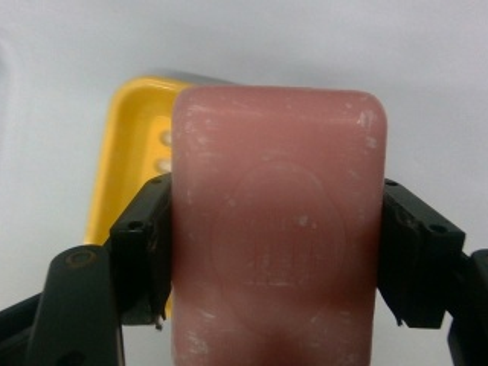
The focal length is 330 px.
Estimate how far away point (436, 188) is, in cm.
22.3
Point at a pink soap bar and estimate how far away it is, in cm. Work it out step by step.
Location: (278, 154)
Opposite edges: (174, 225), (378, 225)
Apparent size = 378 - 174 = 204 px
Real size ≈ 4.6 cm
Distance = focal length * real size / apparent size = 330 * 4.6 / 204 = 7.4 cm
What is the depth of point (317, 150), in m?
0.069
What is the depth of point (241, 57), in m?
0.215
